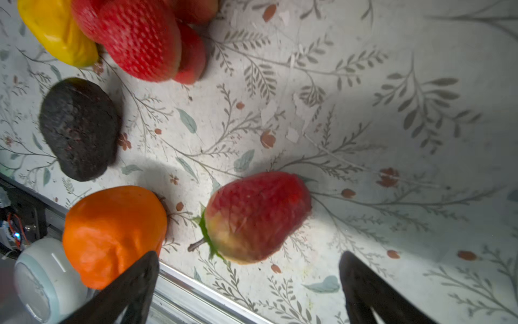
If the camera turned toward the larger orange fruit at column 116, row 223 and badly overshot, from which edge of the view would the larger orange fruit at column 116, row 223 leave, right or left?
A: left
B: right
B
Suppose the picture is rotated 270 degrees clockwise. Is the dark avocado then in the top or bottom half?
A: top
B: bottom
B
Pushing it toward the image centre, which direction does the dark avocado go: right or left?
A: left
B: right
B
